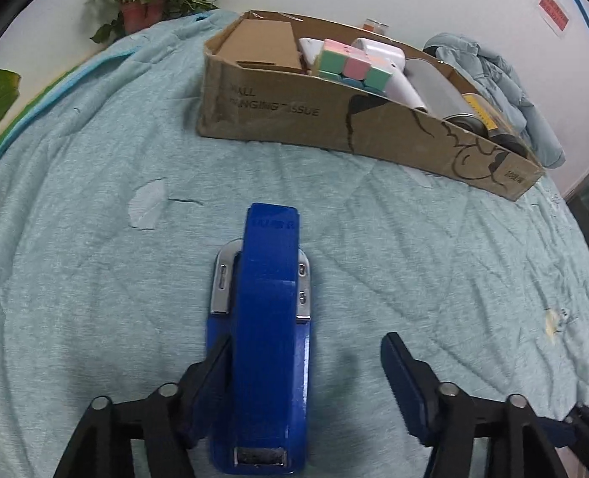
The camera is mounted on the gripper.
**Question:** Length of the straight line joining the cardboard box near (292, 116) and the pastel cube near (352, 64)? Tell me briefly.
**Answer:** Close to 6.5 cm.

**Question:** Please determine how far apart the spot at (475, 144) and the blue stapler near (263, 339) are. Tell me briefly.
**Answer:** Looks like 26.7 cm.

**Question:** Looking at this photo, what's the depth of the cardboard box near (292, 116)? Tell me briefly.
**Answer:** 19.4 cm, roughly.

**Question:** How much distance separates the camera from the blue stapler near (263, 339)? Tell me briefly.
**Answer:** Depth: 10.0 cm.

**Question:** Find the depth of the pastel cube near (352, 64). Tell me briefly.
**Answer:** Depth: 16.5 cm.

**Question:** depth check: the spot at (286, 356) beyond the spot at (472, 281)? Write 1 for yes and 0 for no.
**Answer:** 0

